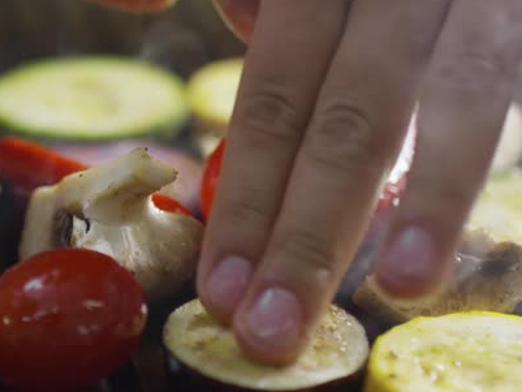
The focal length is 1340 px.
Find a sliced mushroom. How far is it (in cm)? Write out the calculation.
Location: (117, 222)
Edges: (31, 194), (198, 246)
Size in pixels = sqrt((198 - 31)^2 + (246 - 194)^2) = 175 px
True size ≈ 4.4 cm
Distance = focal length * true size / size in pixels = 1340 * 4.4 / 175 = 33.7 cm
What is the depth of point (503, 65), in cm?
29.0
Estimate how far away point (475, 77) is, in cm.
28.7
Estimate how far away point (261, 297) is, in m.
0.285
